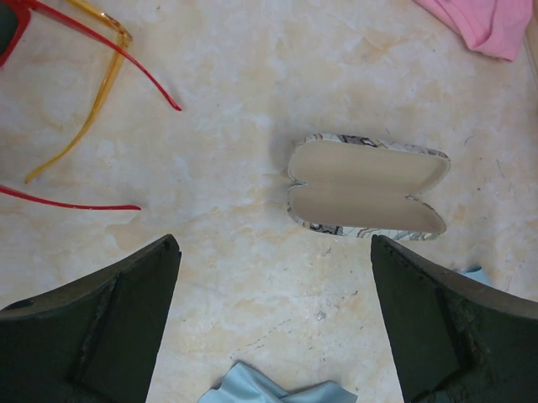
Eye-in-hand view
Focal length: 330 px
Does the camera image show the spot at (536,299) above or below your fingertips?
In the camera image, the spot at (536,299) is below the fingertips.
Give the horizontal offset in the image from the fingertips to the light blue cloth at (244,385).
From here, 0.029 m to the left.
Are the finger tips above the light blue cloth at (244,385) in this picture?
Yes.
